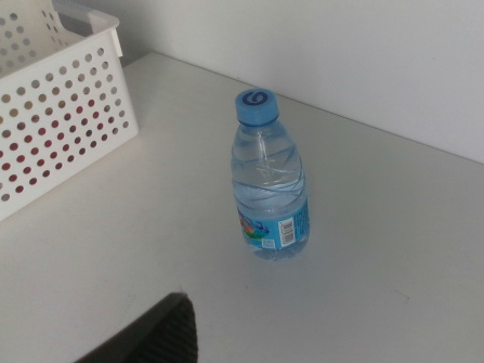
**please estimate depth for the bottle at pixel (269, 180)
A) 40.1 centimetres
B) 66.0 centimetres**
A) 40.1 centimetres

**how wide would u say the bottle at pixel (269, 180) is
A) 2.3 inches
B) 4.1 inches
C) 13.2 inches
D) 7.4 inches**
A) 2.3 inches

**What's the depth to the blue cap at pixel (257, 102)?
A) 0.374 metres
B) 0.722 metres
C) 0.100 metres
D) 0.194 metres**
A) 0.374 metres

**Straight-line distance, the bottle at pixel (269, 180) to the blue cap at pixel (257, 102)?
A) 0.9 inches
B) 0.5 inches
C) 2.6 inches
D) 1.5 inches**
C) 2.6 inches

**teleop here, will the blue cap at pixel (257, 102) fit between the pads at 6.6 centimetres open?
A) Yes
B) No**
A) Yes

